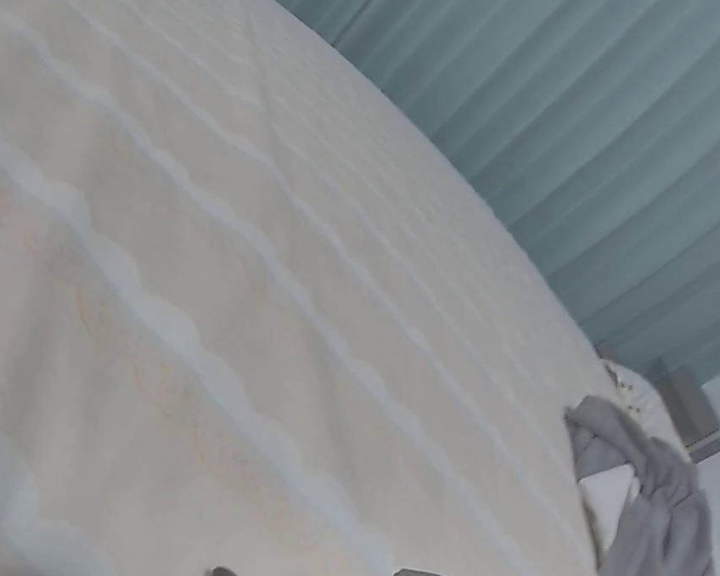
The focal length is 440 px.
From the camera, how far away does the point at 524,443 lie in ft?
1.142

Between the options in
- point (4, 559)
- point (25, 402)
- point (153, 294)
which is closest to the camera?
point (4, 559)

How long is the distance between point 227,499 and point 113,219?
110 mm

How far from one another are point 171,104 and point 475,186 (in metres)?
1.353

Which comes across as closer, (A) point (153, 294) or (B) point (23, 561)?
(B) point (23, 561)

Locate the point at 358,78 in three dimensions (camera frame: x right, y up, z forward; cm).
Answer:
(2.0, 47.2, 100.6)

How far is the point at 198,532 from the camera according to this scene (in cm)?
10.2

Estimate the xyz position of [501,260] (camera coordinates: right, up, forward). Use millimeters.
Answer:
(241, 50, 788)

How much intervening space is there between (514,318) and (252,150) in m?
0.416

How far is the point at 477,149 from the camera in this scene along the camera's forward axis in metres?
1.446

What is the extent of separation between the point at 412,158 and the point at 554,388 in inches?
15.76

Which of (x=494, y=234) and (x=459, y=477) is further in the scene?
(x=494, y=234)

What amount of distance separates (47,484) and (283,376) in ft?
0.328

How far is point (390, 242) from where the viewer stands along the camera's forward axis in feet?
1.189

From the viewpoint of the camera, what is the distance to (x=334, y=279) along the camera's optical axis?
250 millimetres

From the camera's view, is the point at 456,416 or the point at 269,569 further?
the point at 456,416

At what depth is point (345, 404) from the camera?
18.9cm

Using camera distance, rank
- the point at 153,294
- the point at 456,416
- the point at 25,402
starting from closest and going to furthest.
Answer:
the point at 25,402 → the point at 153,294 → the point at 456,416

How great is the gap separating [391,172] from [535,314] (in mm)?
355

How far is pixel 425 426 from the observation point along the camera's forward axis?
0.234m

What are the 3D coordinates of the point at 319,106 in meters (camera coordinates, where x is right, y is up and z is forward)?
(-0.036, 0.205, 0.500)

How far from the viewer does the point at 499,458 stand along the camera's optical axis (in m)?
0.290

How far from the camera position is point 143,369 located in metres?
0.119
